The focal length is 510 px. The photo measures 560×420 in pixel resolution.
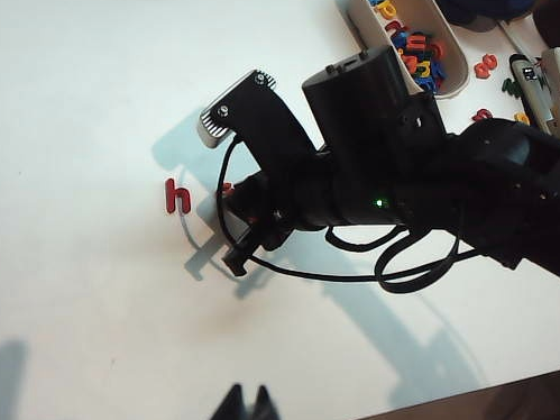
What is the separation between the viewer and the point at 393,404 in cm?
49.6

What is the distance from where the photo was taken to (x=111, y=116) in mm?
462

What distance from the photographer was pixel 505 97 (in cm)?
72.1

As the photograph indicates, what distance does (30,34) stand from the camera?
45.3 cm

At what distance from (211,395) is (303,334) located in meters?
0.10

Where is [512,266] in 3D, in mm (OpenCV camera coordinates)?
(128, 31, 277)

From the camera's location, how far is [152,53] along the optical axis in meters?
0.50

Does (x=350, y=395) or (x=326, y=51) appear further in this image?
(x=326, y=51)

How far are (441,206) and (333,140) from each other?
0.08m

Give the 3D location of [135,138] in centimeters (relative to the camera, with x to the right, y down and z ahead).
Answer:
(-13.1, -6.5, 46.6)

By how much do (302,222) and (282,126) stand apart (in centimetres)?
7.5

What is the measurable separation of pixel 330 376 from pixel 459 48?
426mm

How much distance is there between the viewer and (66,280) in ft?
1.34

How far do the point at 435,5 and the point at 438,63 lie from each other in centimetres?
7.2

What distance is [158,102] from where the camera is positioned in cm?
48.6

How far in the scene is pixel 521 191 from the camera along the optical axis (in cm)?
25.5

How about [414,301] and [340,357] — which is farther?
[414,301]

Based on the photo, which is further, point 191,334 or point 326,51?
point 326,51

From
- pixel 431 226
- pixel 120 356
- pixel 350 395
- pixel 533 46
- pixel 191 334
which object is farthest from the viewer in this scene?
pixel 533 46

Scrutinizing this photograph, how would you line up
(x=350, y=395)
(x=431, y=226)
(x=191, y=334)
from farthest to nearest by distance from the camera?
(x=350, y=395) → (x=191, y=334) → (x=431, y=226)

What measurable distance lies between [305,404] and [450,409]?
3.542 ft

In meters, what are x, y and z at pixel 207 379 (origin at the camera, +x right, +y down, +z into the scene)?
(-0.060, 0.141, 0.430)

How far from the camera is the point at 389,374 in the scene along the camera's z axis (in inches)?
19.89
